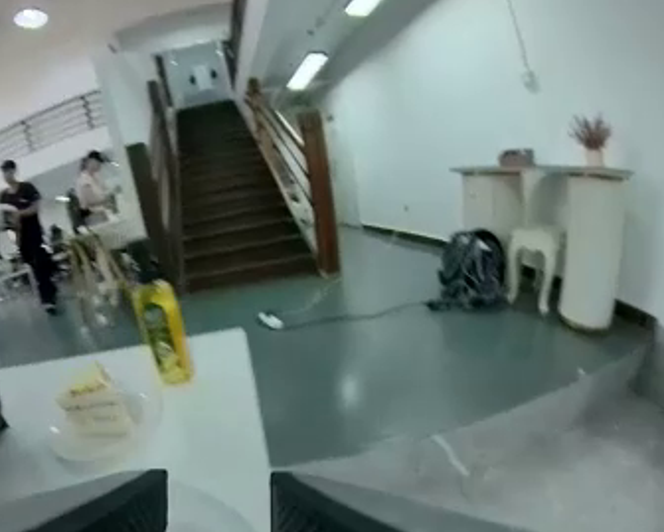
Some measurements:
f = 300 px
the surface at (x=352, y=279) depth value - 2.4 metres
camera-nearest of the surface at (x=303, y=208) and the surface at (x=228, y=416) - the surface at (x=228, y=416)
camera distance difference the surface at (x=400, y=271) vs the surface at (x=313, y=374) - 1.3 metres
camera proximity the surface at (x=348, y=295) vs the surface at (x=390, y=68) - the surface at (x=348, y=295)
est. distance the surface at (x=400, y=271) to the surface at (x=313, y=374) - 1.5 metres
